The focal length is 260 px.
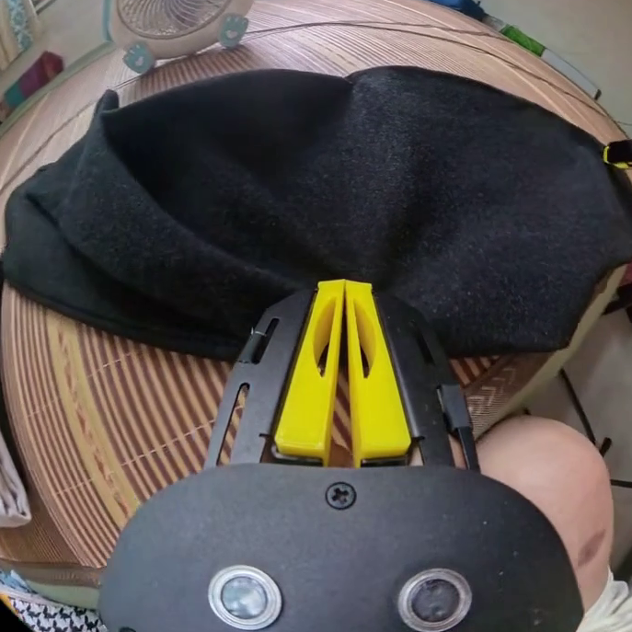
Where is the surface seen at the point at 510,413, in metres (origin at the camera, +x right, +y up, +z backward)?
(0.178, -0.095, -0.189)

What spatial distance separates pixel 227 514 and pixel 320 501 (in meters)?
0.021

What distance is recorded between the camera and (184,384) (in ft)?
0.605

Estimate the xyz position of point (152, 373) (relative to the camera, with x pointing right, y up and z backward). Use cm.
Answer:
(-13.3, -4.7, -18.5)

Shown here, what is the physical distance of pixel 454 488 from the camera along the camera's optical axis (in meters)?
0.046

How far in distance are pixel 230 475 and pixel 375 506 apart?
0.033 meters

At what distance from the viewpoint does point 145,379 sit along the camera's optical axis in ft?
0.604

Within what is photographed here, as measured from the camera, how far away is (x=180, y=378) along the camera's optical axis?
185 mm

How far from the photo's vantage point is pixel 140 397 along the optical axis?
0.180 metres

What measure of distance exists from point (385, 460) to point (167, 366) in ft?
0.604

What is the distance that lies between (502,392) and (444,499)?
19.0cm

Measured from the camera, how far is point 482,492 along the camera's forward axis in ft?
0.145

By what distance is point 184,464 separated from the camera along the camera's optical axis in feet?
0.561

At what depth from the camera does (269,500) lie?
0.049 meters

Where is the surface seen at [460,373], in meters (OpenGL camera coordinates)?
(0.115, -0.047, -0.185)

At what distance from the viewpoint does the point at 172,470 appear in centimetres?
16.9
